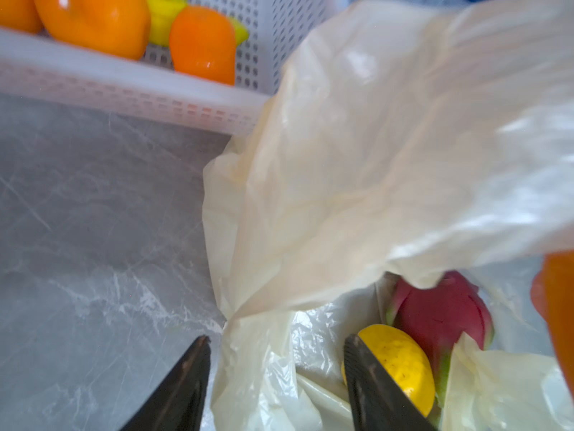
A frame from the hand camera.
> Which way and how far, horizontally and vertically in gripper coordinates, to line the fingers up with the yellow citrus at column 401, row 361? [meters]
Move 0.105 meters right and 0.116 meters down.
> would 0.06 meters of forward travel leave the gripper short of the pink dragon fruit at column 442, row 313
yes
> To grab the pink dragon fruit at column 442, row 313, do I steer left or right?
Confirmed: right.
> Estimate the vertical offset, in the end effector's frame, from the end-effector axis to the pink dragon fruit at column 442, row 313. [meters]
It's 0.104 meters down.
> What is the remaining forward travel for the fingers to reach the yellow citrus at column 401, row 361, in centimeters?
Roughly 7.0 centimeters.
